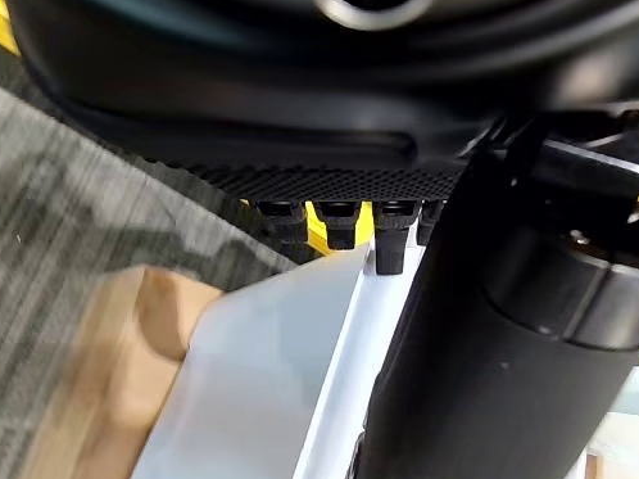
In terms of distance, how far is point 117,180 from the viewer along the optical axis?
58.6 cm

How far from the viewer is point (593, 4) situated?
37 millimetres

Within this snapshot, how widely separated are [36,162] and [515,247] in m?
0.619

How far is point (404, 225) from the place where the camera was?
0.464 ft

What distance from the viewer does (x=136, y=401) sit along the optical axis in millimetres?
421

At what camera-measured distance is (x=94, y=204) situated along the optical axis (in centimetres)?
56.5

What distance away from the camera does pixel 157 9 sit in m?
0.047

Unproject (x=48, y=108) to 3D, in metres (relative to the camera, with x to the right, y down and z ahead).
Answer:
(-0.336, -0.161, 0.548)

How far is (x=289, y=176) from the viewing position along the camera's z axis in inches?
3.28

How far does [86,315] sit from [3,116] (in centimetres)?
25.4

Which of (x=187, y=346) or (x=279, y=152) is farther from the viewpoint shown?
(x=187, y=346)

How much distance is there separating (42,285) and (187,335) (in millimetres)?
204

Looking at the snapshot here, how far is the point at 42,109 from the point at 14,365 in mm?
314

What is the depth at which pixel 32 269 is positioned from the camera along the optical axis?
1.692ft

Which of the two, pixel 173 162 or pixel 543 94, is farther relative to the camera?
pixel 173 162

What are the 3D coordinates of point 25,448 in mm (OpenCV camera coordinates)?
(-349, 250, 484)

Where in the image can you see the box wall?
(273,389)

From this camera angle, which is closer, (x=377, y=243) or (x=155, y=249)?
(x=377, y=243)
